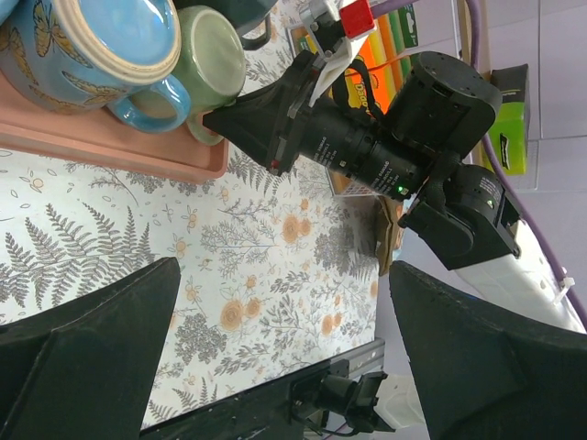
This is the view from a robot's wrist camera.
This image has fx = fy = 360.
Prompt: In a depth visualization where nearer surfaces are drawn brighter, which would appear darker, the dark grey mug at (245, 14) or the blue butterfly mug at (76, 55)?
Response: The dark grey mug.

Prompt: If the dark grey mug at (245, 14) and the blue butterfly mug at (76, 55) traded places, would the blue butterfly mug at (76, 55) end up to the left or right of the dark grey mug at (245, 14)?
Response: Right.

Prompt: Pushing the dark grey mug at (245, 14) over toward the blue butterfly mug at (76, 55): right or left, camera view?
Response: Left.

